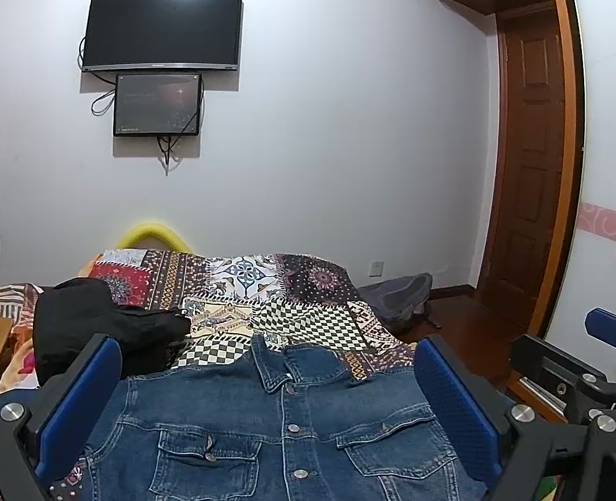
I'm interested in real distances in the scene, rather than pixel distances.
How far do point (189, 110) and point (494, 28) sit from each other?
2.090 meters

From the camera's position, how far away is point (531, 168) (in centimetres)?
176.3

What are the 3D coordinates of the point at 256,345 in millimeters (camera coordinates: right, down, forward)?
(-84, 159, 567)

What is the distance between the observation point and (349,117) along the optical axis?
1703 millimetres

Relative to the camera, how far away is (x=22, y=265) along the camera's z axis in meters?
1.310

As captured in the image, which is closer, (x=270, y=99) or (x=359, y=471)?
(x=359, y=471)

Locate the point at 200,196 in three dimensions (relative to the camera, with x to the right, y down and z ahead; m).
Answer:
(-0.495, -0.252, 1.560)

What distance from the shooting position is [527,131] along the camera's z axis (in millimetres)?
1742

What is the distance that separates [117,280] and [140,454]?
0.510m

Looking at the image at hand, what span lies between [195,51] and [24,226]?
1.164 m

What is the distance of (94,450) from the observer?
312mm

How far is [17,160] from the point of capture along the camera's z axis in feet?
3.835

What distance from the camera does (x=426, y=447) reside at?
33.5 centimetres

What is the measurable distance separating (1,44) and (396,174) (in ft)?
7.281

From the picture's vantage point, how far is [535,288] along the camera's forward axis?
1769 mm

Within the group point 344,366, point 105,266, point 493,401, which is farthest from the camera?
point 105,266

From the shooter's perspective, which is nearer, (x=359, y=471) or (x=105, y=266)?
(x=359, y=471)

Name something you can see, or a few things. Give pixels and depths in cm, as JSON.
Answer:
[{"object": "blue denim button-front jacket", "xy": [288, 475], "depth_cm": 33.5}, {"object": "black crumpled garment", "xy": [107, 321], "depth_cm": 49.5}]
